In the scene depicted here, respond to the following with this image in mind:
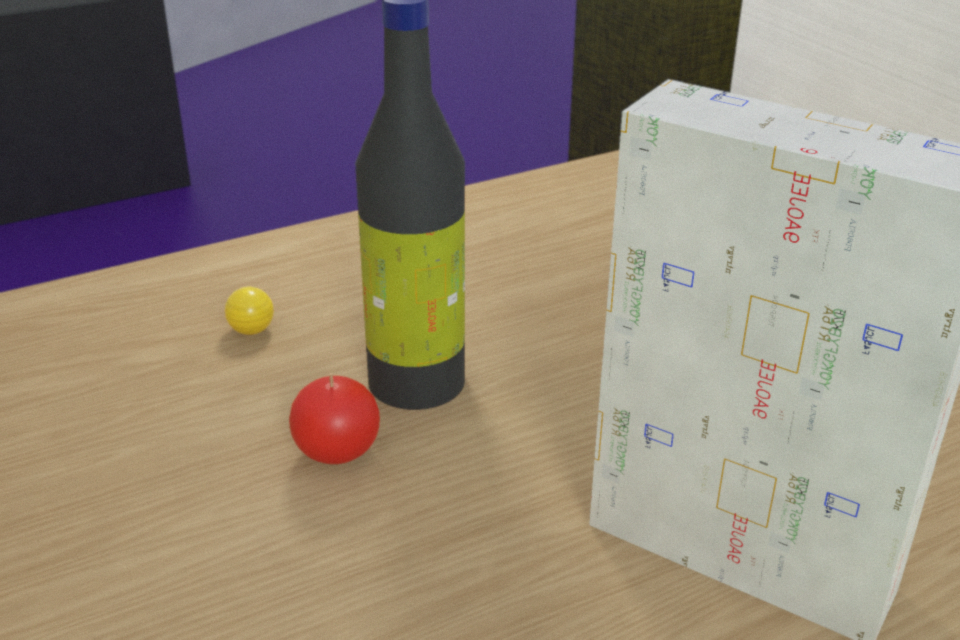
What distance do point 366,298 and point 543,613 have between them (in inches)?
10.50

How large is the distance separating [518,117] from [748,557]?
8.191 ft

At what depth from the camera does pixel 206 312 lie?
0.952m

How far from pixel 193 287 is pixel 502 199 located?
13.00 inches

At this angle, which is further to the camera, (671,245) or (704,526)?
(704,526)

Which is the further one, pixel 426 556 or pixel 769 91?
pixel 769 91

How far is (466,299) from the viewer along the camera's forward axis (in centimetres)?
97.3

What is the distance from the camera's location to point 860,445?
23.20 inches

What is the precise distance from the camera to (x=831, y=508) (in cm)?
61.8

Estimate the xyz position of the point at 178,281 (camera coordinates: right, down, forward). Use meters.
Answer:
(-0.270, -0.035, 0.995)

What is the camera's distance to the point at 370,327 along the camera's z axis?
2.682 ft

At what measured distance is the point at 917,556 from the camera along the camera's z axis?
71.2 centimetres

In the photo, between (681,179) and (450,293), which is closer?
(681,179)

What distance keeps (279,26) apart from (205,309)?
2864 millimetres

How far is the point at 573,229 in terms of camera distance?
1.084 m

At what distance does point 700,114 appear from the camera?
22.53 inches

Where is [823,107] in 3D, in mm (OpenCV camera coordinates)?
(363, -225, 1174)
